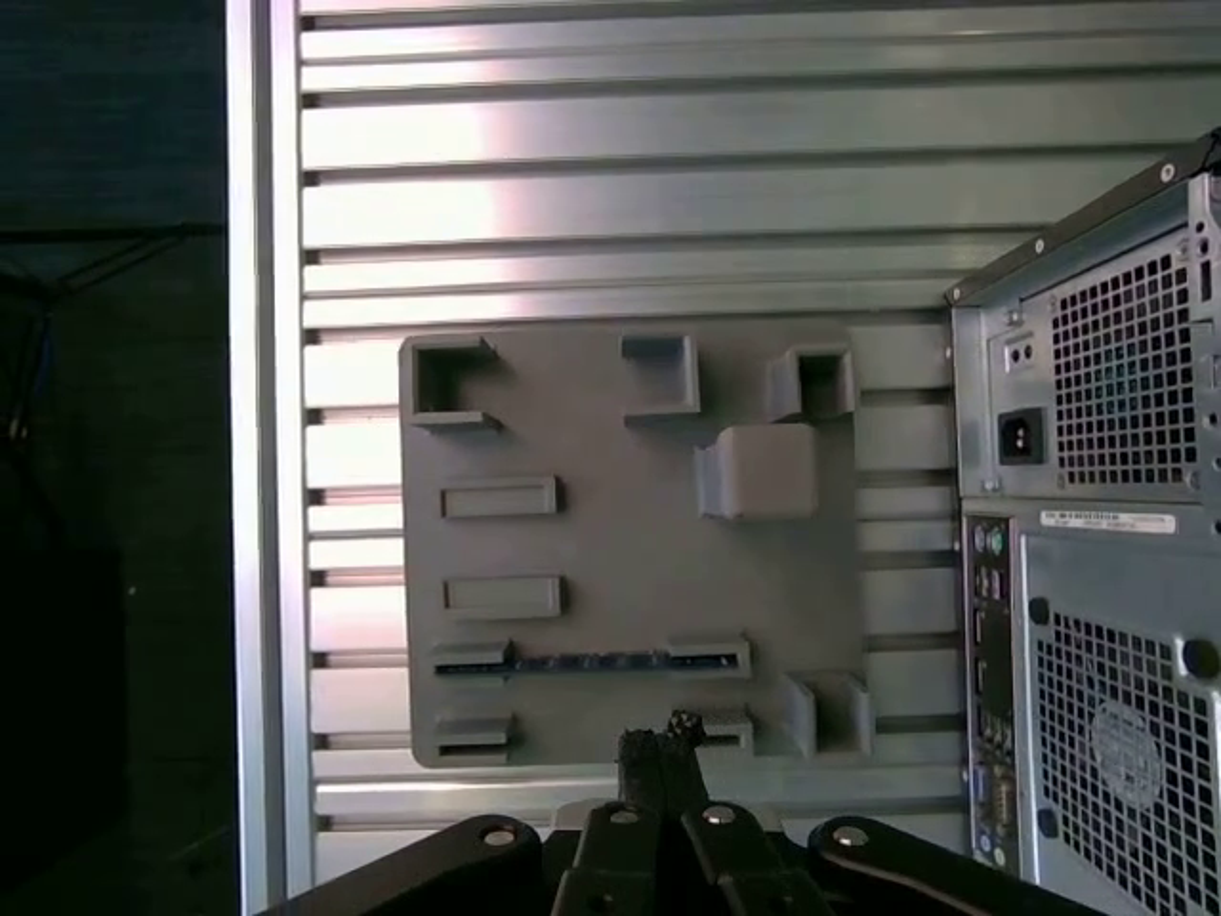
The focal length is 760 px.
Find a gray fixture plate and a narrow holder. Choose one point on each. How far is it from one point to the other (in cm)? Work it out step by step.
Gray fixture plate: at (596, 535), depth ≈ 36.1 cm
Narrow holder: at (662, 361), depth ≈ 36.1 cm
Difference in the image plane ≈ 8.8 cm
Depth difference = 36.1 - 36.1 = 0.0 cm
Distance = √(difference in the image plane² + depth difference²) = √(8.8² + 0.0²) = 8.8 cm
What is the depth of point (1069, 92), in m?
0.371
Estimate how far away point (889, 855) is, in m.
0.104
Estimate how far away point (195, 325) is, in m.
1.185
